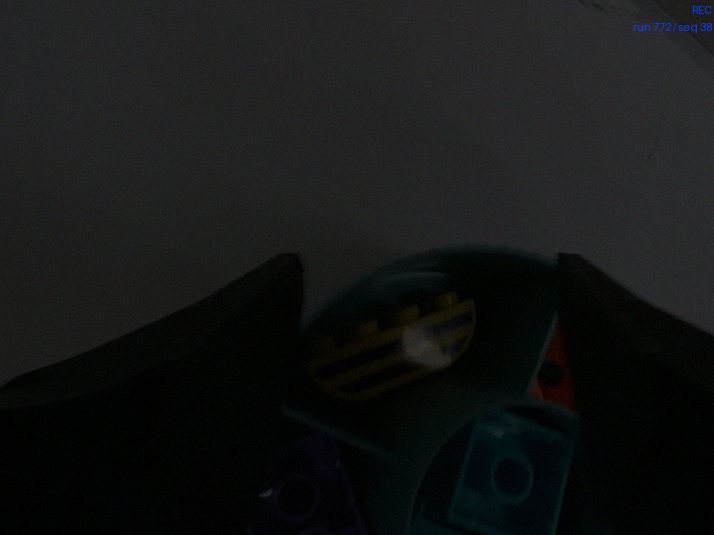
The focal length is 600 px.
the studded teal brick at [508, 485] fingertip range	7.0 centimeters
